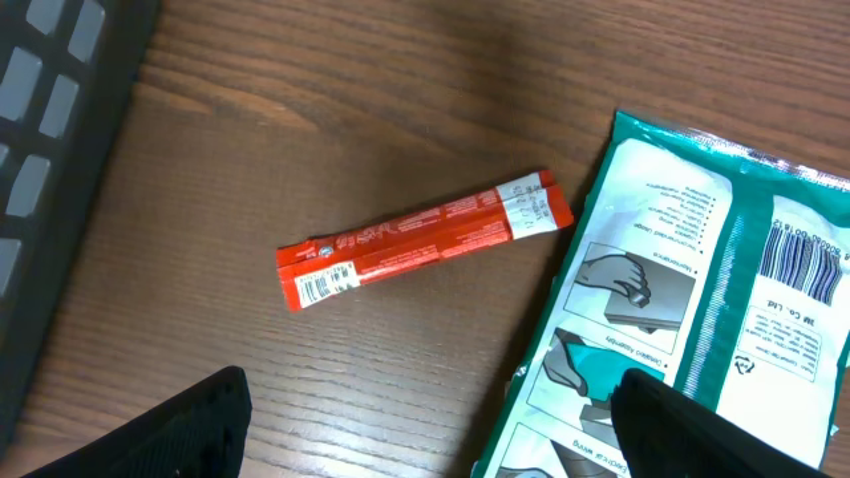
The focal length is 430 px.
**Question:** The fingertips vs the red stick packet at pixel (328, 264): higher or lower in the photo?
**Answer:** lower

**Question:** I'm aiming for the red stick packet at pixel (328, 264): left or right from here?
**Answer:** left

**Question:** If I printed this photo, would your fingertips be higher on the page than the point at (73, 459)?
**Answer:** yes

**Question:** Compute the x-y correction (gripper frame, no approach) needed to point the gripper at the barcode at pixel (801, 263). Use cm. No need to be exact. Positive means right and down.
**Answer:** (+18, +3)

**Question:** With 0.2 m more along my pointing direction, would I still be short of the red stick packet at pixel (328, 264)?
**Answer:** no

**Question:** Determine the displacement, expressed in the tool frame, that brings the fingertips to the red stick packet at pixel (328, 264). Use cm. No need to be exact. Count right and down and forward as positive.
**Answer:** (-5, +4, +13)

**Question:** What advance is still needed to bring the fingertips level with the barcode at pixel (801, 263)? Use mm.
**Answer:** 106

